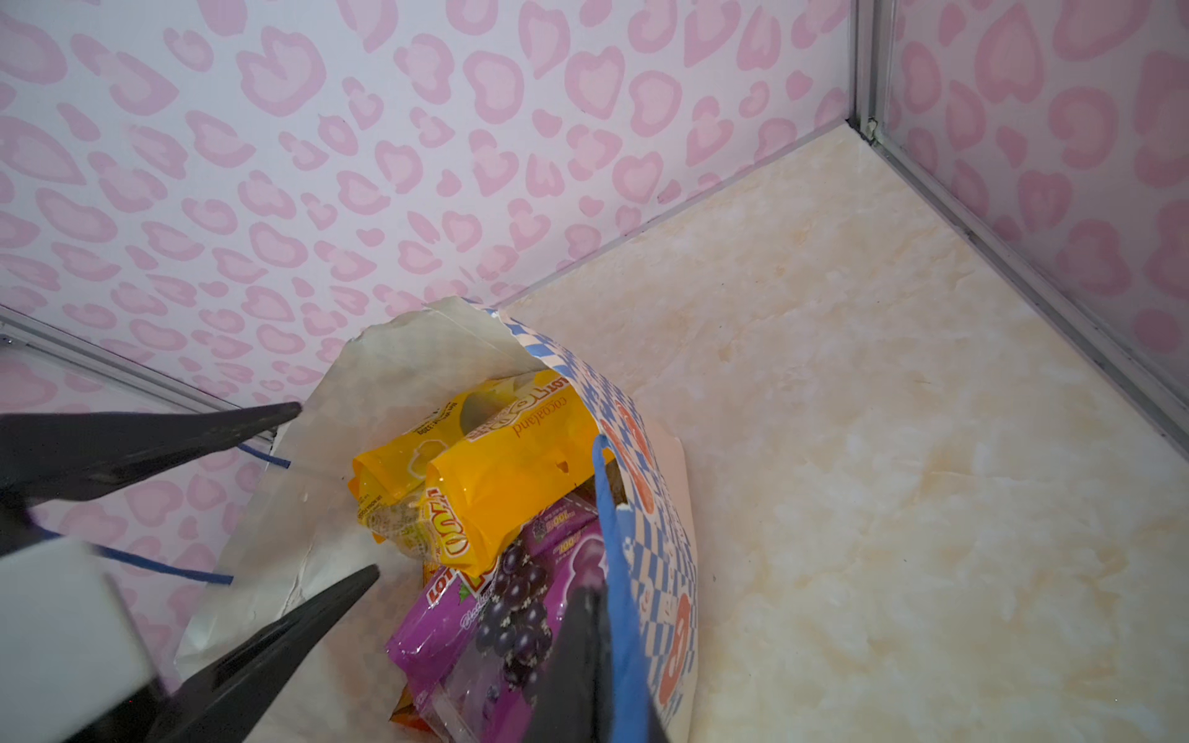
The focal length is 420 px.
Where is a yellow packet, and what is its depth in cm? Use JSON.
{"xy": [518, 462], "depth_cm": 22.1}
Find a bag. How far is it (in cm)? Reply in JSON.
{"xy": [299, 543], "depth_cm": 29.7}
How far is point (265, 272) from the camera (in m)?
0.63
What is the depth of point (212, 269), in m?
0.62
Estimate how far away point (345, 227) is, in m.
0.59
